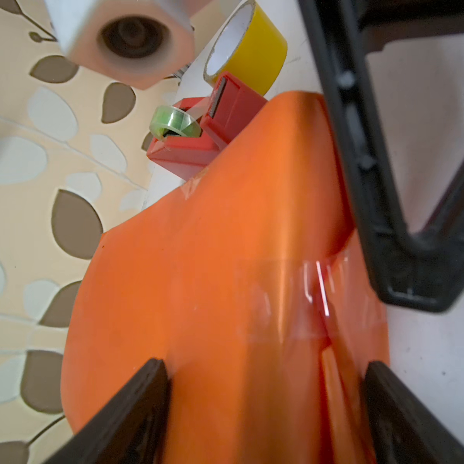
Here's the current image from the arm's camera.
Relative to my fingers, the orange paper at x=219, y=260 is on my left.
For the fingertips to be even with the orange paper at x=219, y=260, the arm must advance 0.019 m.
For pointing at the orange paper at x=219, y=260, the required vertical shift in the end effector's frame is up.
